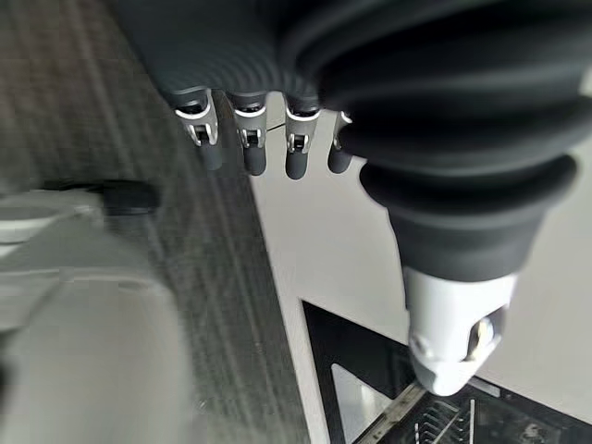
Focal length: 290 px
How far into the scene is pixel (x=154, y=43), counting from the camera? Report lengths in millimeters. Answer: Approx. 62 mm.
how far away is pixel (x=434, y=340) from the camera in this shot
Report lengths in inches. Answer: Approx. 2.7 in.
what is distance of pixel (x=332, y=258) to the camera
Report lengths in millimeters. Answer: Approx. 560 mm.
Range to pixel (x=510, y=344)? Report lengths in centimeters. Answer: Approx. 34.1 cm.
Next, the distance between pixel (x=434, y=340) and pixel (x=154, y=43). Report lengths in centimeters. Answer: Approx. 9.3 cm.
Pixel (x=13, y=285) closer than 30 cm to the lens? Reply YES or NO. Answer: YES.
